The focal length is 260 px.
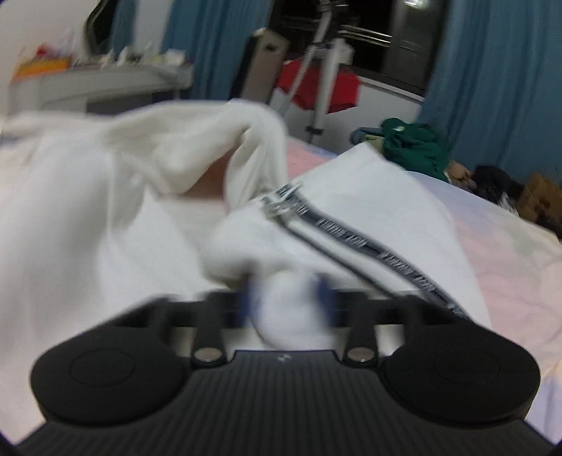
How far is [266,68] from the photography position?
3.203ft

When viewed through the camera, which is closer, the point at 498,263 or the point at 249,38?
the point at 498,263

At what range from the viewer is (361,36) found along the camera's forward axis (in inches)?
57.06

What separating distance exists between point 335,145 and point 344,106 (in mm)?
424

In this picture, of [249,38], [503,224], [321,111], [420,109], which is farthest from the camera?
[420,109]

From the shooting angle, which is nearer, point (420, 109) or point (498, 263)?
point (498, 263)

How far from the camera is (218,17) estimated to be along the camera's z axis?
1409 millimetres

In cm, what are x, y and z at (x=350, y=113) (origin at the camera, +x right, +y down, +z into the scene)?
(40.2, -67.8, 153.7)

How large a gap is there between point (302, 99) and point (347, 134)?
20.11 inches

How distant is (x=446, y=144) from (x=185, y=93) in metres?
1.89

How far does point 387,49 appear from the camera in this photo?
4.547 feet

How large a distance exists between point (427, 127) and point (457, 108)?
0.34 meters

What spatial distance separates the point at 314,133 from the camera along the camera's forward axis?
1055 mm

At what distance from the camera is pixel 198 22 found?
1.48 metres

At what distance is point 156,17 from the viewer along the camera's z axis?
1.35 metres

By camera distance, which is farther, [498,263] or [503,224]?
[503,224]

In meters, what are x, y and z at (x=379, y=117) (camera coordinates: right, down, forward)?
(0.582, -0.652, 1.495)

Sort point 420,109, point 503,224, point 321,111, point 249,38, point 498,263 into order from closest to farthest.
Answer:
point 498,263 < point 503,224 < point 249,38 < point 321,111 < point 420,109

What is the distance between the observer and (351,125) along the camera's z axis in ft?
5.13

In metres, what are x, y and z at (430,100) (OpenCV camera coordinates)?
(0.854, -0.721, 1.280)

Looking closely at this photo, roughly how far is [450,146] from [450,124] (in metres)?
0.14

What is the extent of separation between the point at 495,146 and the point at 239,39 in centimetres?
186.2

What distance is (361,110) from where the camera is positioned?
150.9 centimetres
